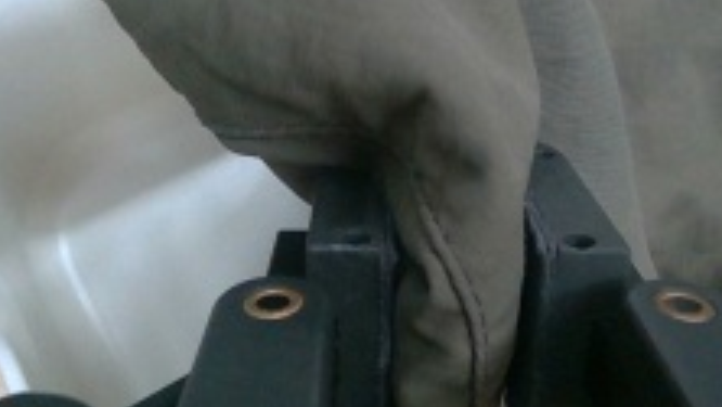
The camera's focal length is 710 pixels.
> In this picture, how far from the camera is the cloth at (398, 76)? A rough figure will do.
0.08m
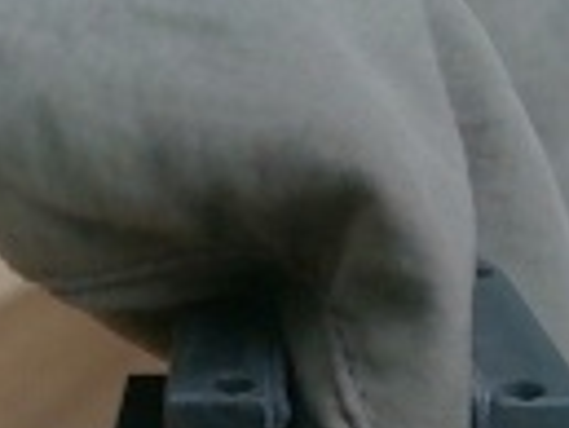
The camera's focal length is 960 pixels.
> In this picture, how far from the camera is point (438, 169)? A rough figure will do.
0.09m
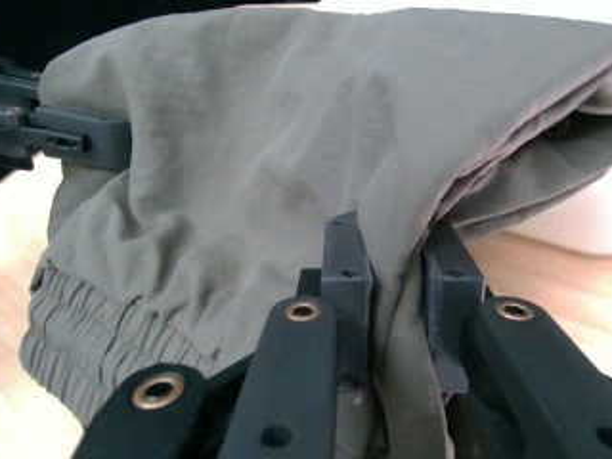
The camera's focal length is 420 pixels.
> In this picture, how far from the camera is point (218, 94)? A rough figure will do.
0.19m
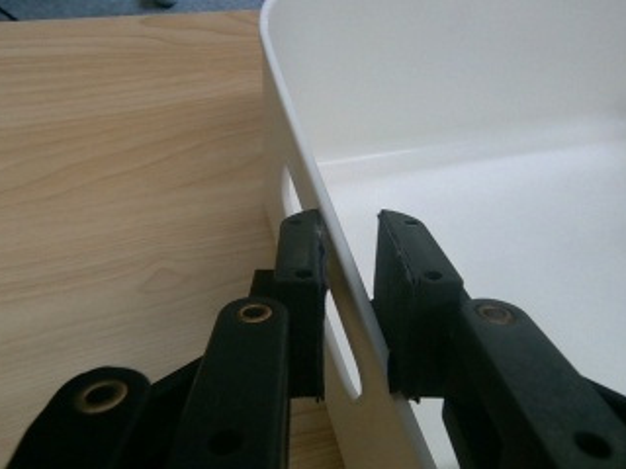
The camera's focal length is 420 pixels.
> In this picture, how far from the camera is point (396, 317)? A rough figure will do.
0.08m
